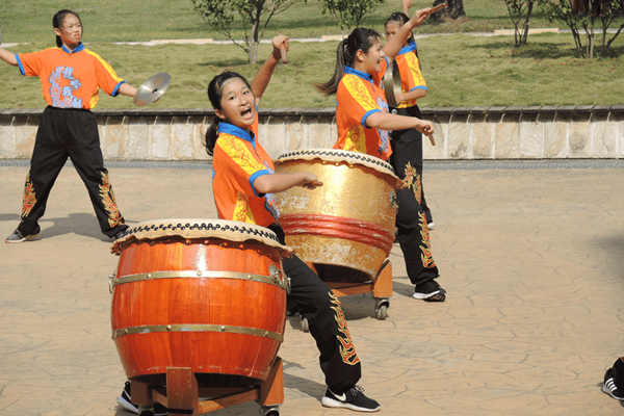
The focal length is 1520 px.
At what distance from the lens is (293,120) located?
75.5 feet

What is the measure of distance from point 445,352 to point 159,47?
2886cm

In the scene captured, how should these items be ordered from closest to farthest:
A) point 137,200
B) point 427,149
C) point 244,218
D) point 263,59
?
1. point 244,218
2. point 137,200
3. point 427,149
4. point 263,59

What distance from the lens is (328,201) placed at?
8.76 metres

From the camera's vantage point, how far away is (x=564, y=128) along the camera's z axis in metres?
22.0

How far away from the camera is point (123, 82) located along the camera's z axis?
13.8m

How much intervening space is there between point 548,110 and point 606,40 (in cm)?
1245

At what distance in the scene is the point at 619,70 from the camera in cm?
2767

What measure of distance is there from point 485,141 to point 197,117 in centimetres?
440

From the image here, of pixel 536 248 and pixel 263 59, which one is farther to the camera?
pixel 263 59

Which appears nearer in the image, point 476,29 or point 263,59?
point 263,59

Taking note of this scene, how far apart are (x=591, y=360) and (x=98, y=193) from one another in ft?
21.7

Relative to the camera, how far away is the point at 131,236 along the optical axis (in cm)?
605

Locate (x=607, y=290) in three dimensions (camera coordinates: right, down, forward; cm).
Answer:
(205, 57, 1055)

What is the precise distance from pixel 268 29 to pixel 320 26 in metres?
1.74

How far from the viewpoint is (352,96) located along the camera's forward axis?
30.2 feet

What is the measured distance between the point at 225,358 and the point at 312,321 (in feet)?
3.61

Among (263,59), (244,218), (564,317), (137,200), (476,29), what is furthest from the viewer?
(476,29)

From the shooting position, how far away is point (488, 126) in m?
22.4

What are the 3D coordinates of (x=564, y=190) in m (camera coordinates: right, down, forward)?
(2.94, -0.20, 17.78)

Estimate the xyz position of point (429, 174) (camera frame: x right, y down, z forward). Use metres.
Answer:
(1.57, -0.45, 20.51)

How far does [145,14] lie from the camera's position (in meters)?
60.4

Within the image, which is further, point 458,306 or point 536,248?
point 536,248
